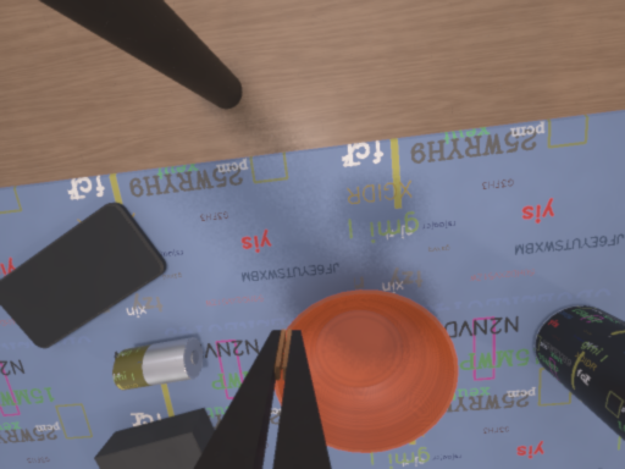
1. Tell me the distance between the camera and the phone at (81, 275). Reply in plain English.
The scene depth at the phone at (81, 275) is 10.0 inches.
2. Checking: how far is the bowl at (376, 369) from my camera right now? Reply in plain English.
Measured from the camera, the bowl at (376, 369) is 10.5 inches away.
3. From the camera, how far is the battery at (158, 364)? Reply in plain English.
The battery at (158, 364) lies at roughly 9.5 inches from the camera.
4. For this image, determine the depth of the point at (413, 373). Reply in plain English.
From the lens, the point at (413, 373) is about 10.1 inches away.
